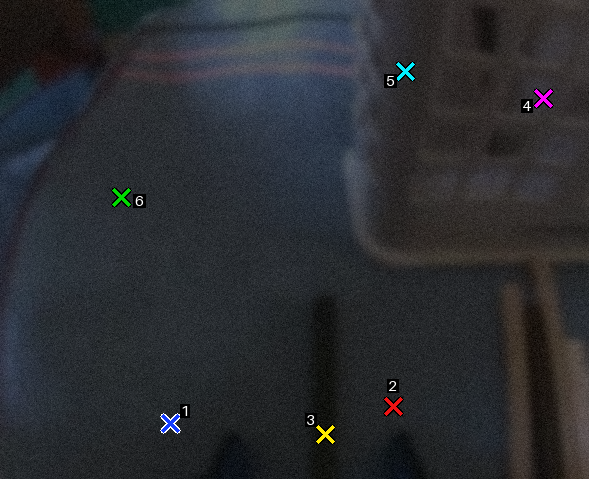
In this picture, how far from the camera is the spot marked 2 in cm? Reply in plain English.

The distance between the camera and the spot marked 2 comes out to 12.3cm.

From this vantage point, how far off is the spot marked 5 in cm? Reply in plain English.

Measured from the camera, the spot marked 5 is 10.1cm away.

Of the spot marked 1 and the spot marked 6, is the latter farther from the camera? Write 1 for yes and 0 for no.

1

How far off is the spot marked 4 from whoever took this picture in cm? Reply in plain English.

The camera sees the spot marked 4 at a depth of 10.2cm.

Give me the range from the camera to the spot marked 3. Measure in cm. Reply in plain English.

The spot marked 3 is at a depth of 11.8cm.

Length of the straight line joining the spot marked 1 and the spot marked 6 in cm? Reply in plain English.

From the spot marked 1 to the spot marked 6 it is 8.6cm.

